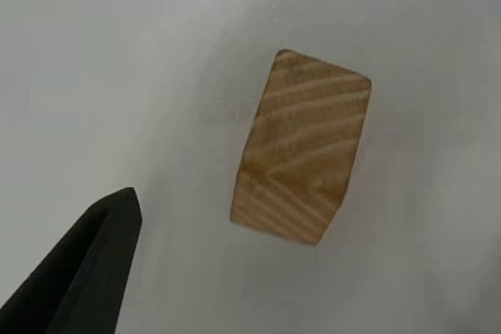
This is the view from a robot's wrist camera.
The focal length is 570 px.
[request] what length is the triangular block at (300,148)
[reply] I make the triangular block at (300,148) about 4.8 cm.
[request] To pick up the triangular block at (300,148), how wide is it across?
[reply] About 2.5 cm.
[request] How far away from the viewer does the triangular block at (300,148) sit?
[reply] That's 13.2 cm.
